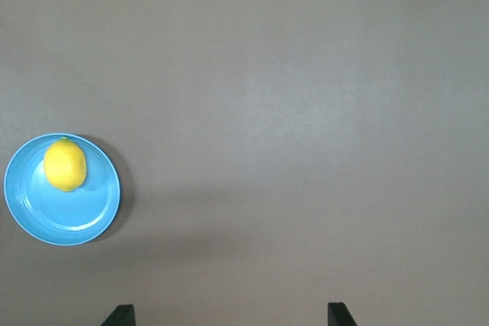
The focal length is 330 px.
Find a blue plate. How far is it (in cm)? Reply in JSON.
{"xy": [57, 217], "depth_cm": 58.9}
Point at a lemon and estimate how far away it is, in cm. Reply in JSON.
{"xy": [64, 162], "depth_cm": 52.6}
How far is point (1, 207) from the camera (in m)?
0.59
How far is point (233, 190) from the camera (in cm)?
60.1
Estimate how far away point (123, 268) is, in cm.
61.3
